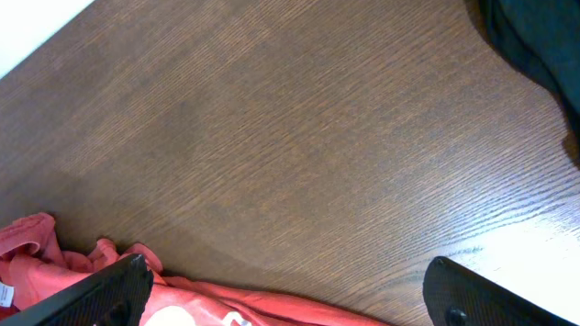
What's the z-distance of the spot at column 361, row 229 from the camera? 0.283 metres
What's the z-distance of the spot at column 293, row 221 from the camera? 0.292 metres
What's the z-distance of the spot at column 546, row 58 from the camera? 0.247 metres
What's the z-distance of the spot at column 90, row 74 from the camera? 0.320 metres
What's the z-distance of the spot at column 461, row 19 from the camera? 0.267 metres
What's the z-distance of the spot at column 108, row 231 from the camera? 0.322 metres
